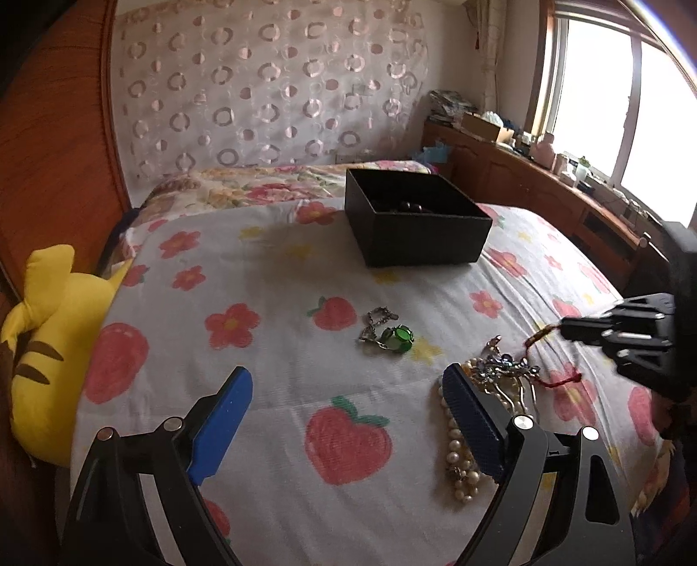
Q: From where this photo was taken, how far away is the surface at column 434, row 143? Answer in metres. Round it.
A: Around 1.83 m.
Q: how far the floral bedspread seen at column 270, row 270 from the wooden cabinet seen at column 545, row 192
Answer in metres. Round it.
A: Estimated: 1.53 m.
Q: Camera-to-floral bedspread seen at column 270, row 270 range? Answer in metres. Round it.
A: The depth is 0.24 m.
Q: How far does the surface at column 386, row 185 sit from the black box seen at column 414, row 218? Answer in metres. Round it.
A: About 0.12 m.
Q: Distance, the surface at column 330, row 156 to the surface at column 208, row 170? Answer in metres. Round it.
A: Close to 1.10 m.
